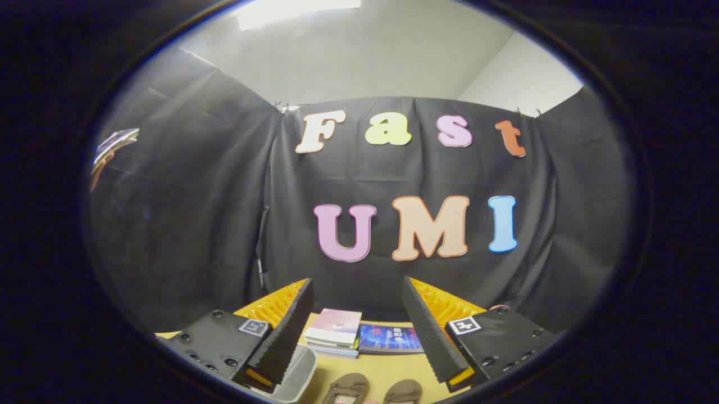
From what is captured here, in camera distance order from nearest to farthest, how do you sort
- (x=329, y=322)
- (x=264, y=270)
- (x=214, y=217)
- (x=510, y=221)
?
1. (x=329, y=322)
2. (x=214, y=217)
3. (x=510, y=221)
4. (x=264, y=270)

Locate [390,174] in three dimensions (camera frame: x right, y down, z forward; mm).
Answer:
(130, -200, 906)

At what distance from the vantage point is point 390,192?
0.890 m

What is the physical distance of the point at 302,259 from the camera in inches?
35.67

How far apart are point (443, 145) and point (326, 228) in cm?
80.7

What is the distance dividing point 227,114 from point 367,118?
835mm

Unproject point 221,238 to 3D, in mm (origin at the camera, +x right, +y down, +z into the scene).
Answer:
(-683, 161, 674)

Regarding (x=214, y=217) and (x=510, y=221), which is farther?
(x=510, y=221)

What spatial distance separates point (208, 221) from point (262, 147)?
615 mm

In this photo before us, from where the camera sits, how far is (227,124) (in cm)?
68.6

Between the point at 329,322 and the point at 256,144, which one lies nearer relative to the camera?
the point at 329,322

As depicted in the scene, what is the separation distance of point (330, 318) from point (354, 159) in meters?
0.868

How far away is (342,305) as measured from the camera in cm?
84.3

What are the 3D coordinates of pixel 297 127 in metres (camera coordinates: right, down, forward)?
(-0.439, -0.616, 1.043)

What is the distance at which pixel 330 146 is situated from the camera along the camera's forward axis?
3.243ft

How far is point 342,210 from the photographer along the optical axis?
0.921 metres

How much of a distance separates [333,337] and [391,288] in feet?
1.501

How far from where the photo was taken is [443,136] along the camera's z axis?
888 mm

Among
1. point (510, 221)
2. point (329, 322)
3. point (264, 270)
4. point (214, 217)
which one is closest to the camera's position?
point (329, 322)

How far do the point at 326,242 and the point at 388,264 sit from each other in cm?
33.4

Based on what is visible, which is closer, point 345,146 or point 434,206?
point 434,206

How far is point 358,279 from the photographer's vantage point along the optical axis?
85.9 centimetres

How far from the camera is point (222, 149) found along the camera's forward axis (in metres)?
0.684
